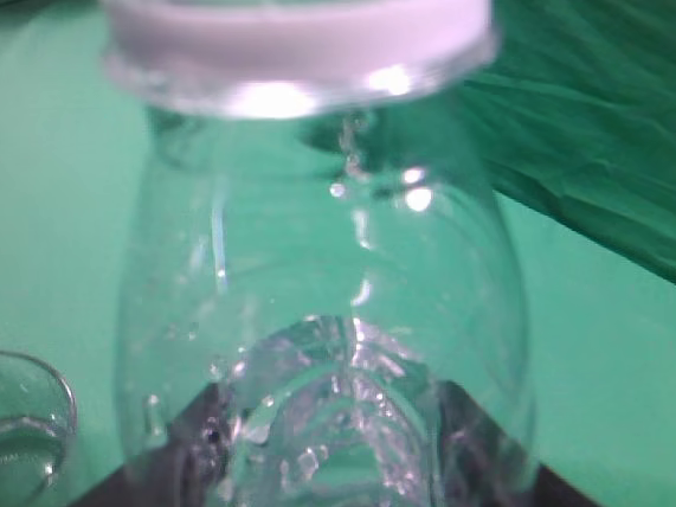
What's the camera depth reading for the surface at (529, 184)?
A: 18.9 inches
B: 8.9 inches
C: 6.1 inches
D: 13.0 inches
A

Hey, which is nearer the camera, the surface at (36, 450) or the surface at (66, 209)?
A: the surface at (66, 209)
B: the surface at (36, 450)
B

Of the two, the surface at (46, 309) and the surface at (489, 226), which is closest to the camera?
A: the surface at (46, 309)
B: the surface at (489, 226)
A

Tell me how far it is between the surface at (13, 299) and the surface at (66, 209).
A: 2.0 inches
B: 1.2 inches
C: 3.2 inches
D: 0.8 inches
C

